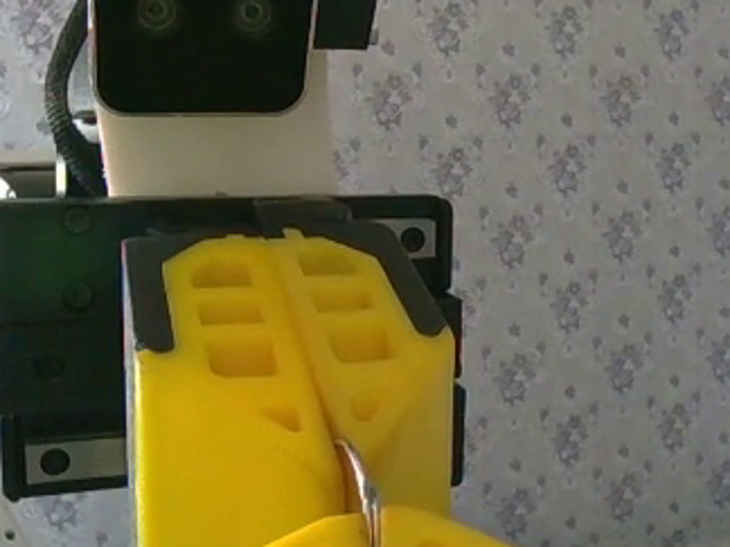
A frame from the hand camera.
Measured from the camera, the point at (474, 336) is 81.6 cm away.
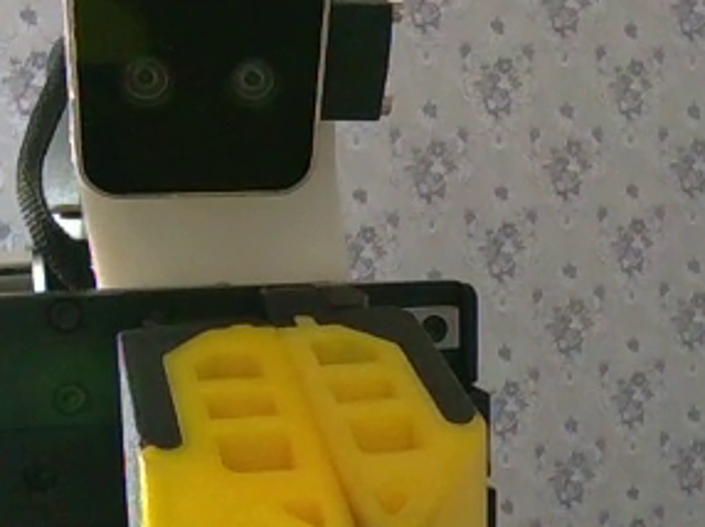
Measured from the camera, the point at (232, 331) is 16.7 cm away.
